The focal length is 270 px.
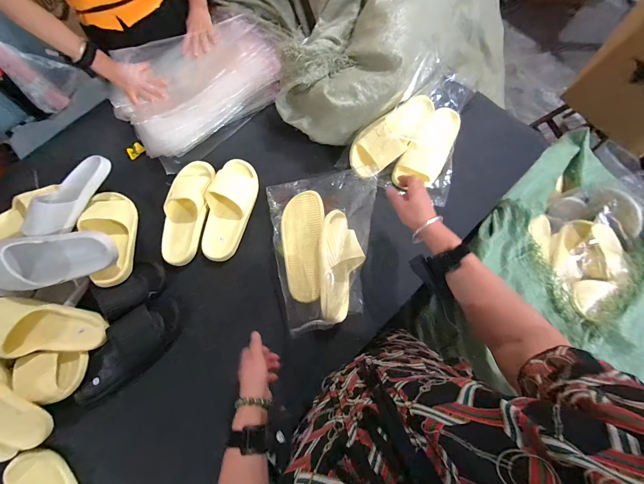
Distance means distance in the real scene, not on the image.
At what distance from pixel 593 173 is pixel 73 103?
1.935 metres

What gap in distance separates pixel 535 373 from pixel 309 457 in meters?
0.254

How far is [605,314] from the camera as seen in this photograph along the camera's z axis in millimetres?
688

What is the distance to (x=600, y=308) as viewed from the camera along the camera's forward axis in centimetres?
69.6

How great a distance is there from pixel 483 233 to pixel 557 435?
0.587 meters

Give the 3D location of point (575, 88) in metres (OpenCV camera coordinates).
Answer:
(0.986, -0.595, 1.066)

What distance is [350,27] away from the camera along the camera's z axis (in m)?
0.704

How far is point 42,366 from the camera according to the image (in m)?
0.570

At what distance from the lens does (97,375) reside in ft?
2.037

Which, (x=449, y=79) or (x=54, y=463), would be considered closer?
(x=54, y=463)

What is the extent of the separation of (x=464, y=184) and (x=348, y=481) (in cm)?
66.2

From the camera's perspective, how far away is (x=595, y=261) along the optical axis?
72.0cm

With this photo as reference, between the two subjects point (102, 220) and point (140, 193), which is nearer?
point (102, 220)

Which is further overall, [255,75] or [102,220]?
[255,75]

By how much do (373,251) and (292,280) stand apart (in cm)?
21.3

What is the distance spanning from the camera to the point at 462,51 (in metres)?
0.922

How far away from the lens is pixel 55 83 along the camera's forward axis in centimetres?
109.6

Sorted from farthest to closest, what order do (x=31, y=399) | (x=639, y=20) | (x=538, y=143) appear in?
(x=639, y=20) → (x=538, y=143) → (x=31, y=399)

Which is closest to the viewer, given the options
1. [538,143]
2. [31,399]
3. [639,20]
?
[31,399]

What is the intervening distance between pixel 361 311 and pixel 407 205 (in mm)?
269

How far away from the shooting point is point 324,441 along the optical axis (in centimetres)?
28.8

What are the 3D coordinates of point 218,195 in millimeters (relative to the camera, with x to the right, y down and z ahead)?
(-251, -113, 666)

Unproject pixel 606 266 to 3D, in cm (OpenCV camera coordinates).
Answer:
(73.8, 6.3, 71.1)
